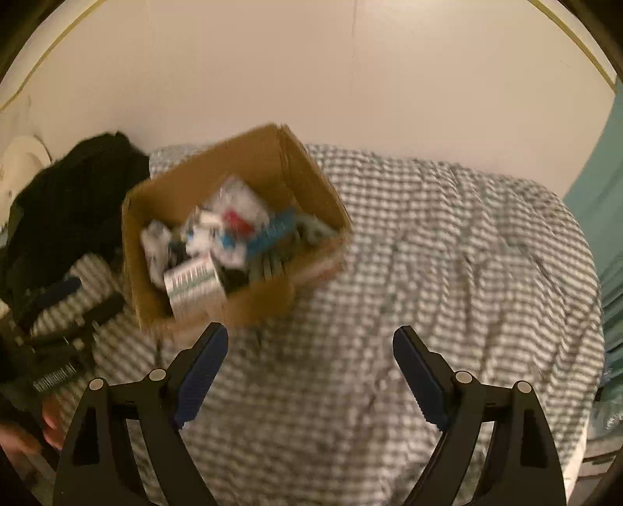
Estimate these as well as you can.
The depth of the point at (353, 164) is 17 inches.
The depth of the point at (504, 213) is 13 inches.
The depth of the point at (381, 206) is 16 inches.
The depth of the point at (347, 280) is 14 inches.
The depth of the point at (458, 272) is 13 inches.
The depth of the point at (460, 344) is 11 inches.
